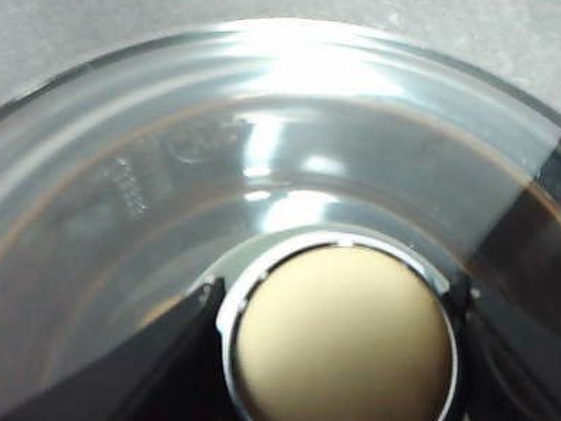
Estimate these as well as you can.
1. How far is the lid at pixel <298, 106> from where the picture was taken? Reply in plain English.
Relative to the camera, the lid at pixel <298, 106> sits at a depth of 212 millimeters.
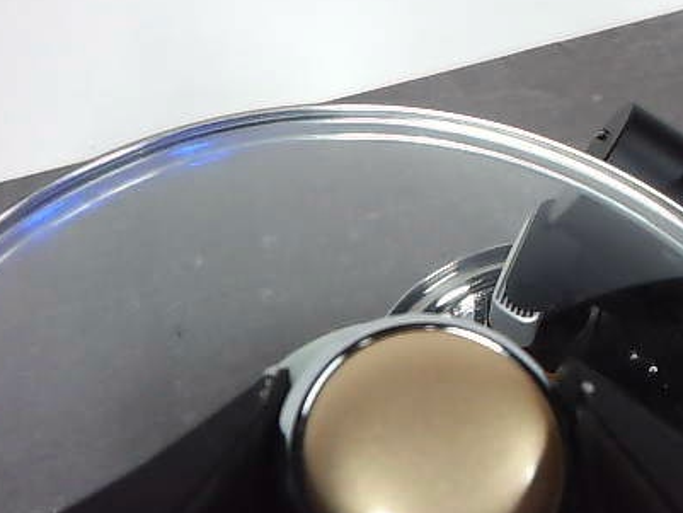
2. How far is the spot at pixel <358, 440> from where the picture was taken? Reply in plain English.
Relative to the camera, the spot at pixel <358, 440> sits at a depth of 109 millimeters.
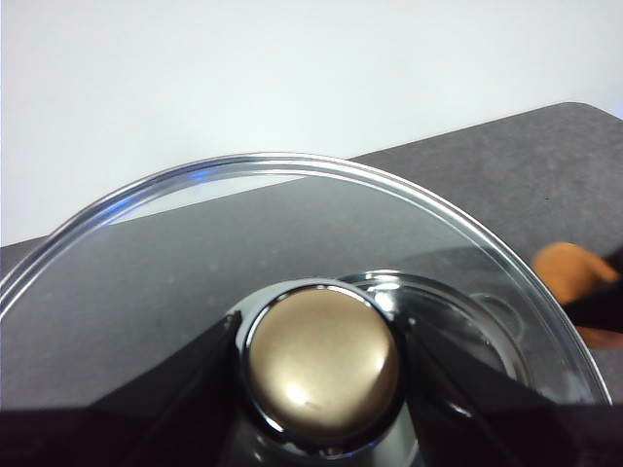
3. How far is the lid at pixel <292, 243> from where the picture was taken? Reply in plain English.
Relative to the camera, the lid at pixel <292, 243> sits at a depth of 628 millimeters.
